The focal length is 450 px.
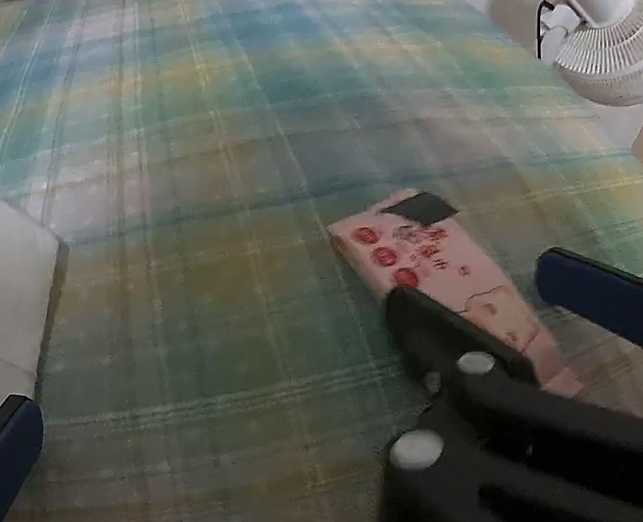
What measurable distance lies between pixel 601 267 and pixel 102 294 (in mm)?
161

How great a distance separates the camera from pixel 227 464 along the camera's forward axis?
0.107m

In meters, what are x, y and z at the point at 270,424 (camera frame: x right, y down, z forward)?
(-0.013, 0.044, 0.115)

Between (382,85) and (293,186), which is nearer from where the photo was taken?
(293,186)

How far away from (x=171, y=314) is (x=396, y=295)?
0.067 m

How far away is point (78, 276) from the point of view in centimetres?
13.6

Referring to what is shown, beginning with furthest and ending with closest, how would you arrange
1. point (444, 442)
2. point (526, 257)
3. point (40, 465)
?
point (526, 257), point (40, 465), point (444, 442)

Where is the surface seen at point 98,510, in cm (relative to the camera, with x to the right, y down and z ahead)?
(-5.5, 6.6, 9.4)

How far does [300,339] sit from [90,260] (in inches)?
3.04

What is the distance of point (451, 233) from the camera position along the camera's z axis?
0.488 feet

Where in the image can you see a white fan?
(609,9)

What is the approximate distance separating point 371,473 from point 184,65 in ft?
0.708

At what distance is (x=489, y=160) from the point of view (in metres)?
0.189

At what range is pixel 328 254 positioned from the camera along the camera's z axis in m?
0.151

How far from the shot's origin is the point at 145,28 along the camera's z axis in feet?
0.836

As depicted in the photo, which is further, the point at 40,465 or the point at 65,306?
the point at 65,306

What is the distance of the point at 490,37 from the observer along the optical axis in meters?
0.279

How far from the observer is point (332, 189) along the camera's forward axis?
169 millimetres
